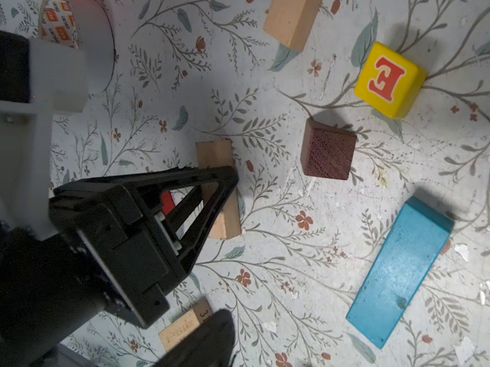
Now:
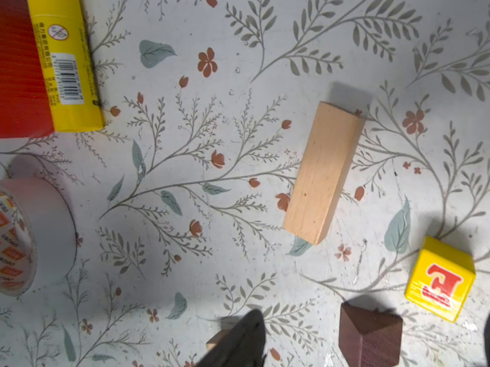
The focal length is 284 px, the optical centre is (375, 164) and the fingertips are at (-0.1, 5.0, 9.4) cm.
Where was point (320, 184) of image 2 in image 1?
out of view
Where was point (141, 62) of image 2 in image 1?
out of view
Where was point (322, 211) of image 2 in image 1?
[297, 12]
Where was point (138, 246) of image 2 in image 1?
[157, 62]
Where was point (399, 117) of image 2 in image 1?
out of view
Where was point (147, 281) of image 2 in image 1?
[161, 95]
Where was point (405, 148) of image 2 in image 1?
out of view
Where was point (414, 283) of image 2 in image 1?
[363, 78]
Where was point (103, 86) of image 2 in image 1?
out of view
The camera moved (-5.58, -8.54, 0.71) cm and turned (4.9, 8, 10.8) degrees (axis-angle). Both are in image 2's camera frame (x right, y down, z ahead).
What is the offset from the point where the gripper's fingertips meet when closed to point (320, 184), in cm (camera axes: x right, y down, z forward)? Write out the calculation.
In image 1: out of view, so can't triangulate
Depth by eye ≈ 16.2 cm
Right of the camera = (x - centre x) × depth / focal length = (320 - 375) × 16.2 / 284 = -3.1 cm
Down from the camera = (y - centre y) × depth / focal length = (184 - 164) × 16.2 / 284 = 1.1 cm
Offset = (right, down, depth) - fingertips = (-3.1, 1.1, 16.2) - (-0.1, 5.0, 9.4) = (-3.0, -3.9, 6.8) cm
Between the fingers? no
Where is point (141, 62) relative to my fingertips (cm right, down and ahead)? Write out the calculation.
In image 1: out of view, so can't triangulate
Depth by eye ≈ 20.3 cm
Right of the camera ≈ -16.8 cm
Down from the camera ≈ -6.9 cm
Offset = (right, down, depth) - fingertips = (-16.8, -6.9, 20.3) - (-0.1, 5.0, 9.4) = (-16.7, -11.9, 10.9) cm
Between the fingers? no
